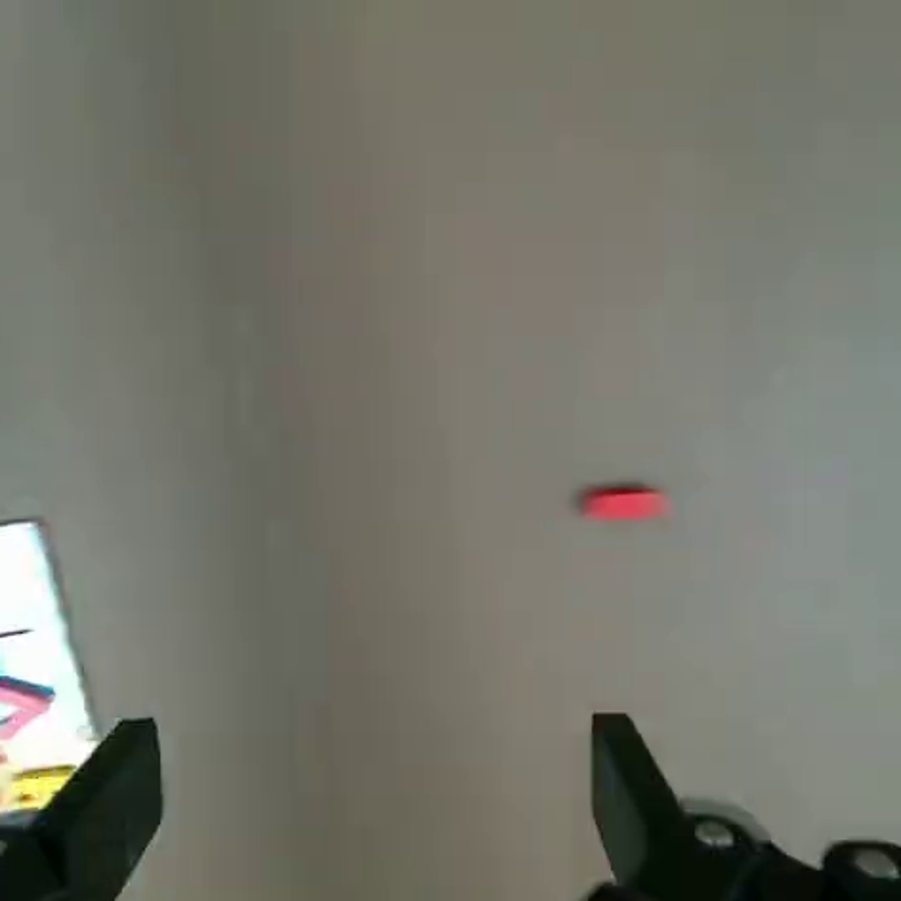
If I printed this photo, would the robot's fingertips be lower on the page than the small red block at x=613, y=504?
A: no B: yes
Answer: B
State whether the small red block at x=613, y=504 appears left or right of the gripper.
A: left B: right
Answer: B
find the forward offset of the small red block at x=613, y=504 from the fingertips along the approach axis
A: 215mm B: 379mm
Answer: A
